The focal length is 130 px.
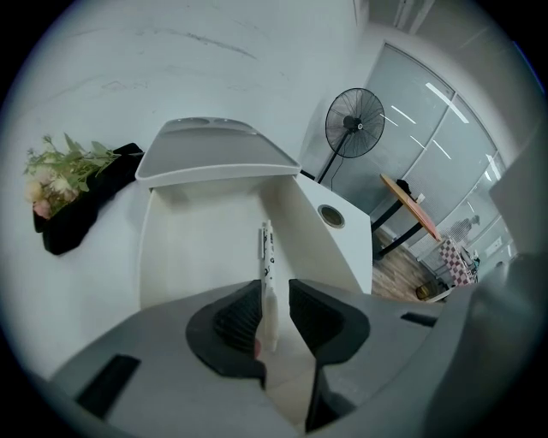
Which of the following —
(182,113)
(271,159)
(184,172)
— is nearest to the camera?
(184,172)

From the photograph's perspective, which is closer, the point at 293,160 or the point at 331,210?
the point at 293,160

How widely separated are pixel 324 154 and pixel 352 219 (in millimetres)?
2006

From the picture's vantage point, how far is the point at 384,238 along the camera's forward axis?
1.93 meters

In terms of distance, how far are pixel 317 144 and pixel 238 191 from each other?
2144 mm

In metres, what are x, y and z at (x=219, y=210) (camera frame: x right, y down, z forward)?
(-0.076, -0.010, 0.170)

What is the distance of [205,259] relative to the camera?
0.12 meters

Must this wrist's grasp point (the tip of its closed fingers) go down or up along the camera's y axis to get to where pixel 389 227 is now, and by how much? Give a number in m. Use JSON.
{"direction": "down", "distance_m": 0.118}

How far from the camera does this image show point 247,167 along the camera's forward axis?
0.13 metres

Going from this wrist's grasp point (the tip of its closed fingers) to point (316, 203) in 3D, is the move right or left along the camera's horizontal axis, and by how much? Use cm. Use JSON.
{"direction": "right", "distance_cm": 8.8}

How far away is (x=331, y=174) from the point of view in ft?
6.75

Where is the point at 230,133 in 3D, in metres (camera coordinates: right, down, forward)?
(-0.080, -0.155, 0.205)

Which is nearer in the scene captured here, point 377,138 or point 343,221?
point 343,221

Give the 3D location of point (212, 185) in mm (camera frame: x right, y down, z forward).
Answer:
(-81, -43, 157)

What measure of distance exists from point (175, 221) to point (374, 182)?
2.46 m

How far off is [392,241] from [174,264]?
119.72 inches

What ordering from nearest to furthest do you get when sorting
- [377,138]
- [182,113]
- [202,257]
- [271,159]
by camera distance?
[202,257] < [271,159] < [182,113] < [377,138]

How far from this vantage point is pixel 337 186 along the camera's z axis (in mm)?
2127

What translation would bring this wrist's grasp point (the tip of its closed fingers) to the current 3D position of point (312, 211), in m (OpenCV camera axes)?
(0.039, -0.061, 0.044)

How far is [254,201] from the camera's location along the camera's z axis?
0.20 metres

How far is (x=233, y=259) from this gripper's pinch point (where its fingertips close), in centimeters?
5.9

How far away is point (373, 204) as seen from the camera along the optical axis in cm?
195.9

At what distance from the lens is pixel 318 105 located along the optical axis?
111.8 centimetres

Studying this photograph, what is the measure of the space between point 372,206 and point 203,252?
262.5cm

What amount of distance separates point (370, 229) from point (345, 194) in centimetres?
216.6

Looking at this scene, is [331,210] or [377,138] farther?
[377,138]

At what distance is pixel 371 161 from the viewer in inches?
63.60
